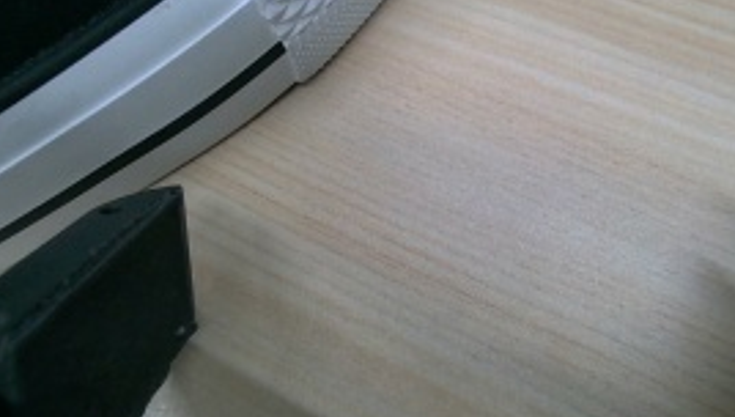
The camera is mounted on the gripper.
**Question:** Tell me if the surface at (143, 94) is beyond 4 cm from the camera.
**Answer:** Yes

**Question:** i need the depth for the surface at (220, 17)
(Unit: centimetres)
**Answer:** About 8.9 cm

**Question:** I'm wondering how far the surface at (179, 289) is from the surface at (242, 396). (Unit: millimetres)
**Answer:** About 26 mm

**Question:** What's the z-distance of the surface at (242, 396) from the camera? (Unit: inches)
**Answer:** About 3.9 in

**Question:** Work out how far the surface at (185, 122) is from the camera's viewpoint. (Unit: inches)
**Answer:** About 4.1 in

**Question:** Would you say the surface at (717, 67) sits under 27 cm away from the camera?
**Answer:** Yes

